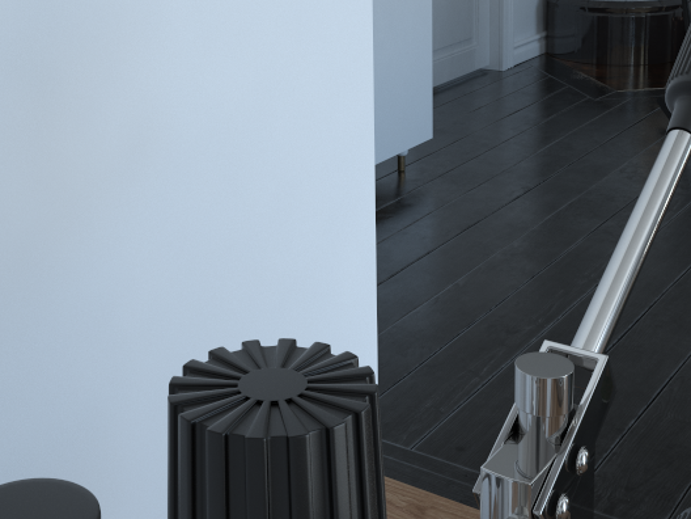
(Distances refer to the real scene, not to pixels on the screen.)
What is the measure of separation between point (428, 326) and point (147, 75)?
8.48 feet

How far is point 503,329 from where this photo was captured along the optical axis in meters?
3.05

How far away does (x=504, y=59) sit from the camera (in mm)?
5929

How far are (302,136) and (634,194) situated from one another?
3575 mm

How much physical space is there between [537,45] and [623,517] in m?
4.32

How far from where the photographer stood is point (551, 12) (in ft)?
20.3

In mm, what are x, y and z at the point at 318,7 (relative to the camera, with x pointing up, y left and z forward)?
(135, 14, 611)

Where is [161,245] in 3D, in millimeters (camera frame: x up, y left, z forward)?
(6, 86, 542)

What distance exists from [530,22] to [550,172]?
2.14 metres

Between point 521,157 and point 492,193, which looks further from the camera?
point 521,157

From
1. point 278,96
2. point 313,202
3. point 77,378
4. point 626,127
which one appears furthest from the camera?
point 626,127

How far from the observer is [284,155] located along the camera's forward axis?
612mm

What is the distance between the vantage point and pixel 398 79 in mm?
4025

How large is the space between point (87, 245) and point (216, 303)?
0.10 metres

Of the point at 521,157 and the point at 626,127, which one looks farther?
the point at 626,127

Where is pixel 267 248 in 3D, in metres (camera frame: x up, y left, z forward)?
(0.01, 0.04, 0.61)

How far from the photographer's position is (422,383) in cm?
278

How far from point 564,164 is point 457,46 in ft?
4.85

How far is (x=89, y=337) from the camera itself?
515 mm

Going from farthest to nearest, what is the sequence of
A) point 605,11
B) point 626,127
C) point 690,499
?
1. point 605,11
2. point 626,127
3. point 690,499

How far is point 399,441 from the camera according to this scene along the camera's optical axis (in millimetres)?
2544

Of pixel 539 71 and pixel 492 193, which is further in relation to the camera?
pixel 539 71

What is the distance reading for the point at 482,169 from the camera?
433 cm
